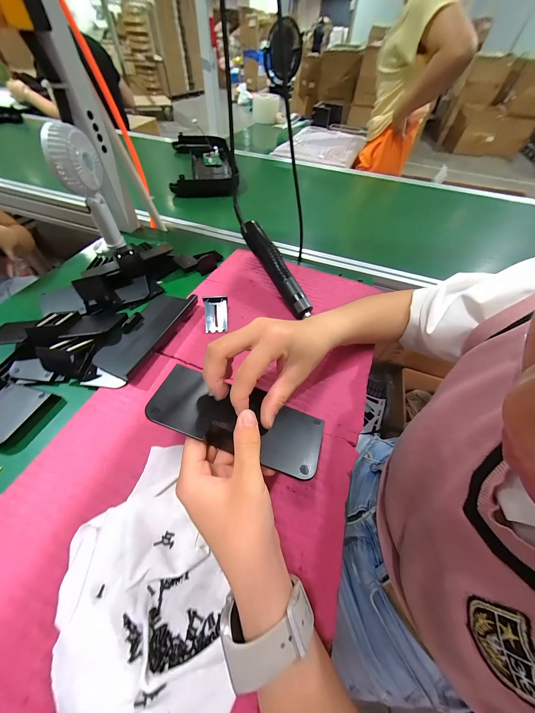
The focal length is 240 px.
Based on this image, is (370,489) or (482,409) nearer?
(482,409)

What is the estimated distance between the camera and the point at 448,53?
0.69m

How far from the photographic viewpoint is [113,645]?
17.6 centimetres

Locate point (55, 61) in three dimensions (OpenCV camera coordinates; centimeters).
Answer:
(-30.7, -42.6, 34.4)

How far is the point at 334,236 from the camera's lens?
4.045 feet

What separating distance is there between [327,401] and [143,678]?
27.4cm

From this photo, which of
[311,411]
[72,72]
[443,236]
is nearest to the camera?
[311,411]

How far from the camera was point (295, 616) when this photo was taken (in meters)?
0.15

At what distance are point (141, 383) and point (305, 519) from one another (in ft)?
0.82

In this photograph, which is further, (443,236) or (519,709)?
(443,236)

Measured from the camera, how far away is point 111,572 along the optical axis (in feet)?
0.65

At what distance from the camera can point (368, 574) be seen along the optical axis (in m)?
0.31

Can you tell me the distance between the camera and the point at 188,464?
0.19 meters

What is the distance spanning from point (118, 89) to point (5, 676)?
2.29m

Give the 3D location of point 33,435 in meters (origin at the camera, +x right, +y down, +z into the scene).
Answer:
(-0.270, 0.091, 0.275)

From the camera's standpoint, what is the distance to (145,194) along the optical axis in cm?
51.6

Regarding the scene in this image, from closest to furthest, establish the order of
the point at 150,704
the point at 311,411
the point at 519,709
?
the point at 519,709 → the point at 150,704 → the point at 311,411

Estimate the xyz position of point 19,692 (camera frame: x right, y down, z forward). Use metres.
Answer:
(-0.172, 0.232, 0.165)

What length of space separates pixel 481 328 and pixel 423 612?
27.8cm

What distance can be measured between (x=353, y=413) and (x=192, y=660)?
0.831 ft

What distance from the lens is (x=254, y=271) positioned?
1.552 ft

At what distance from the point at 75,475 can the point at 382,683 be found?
467 mm

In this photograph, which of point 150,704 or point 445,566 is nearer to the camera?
point 150,704
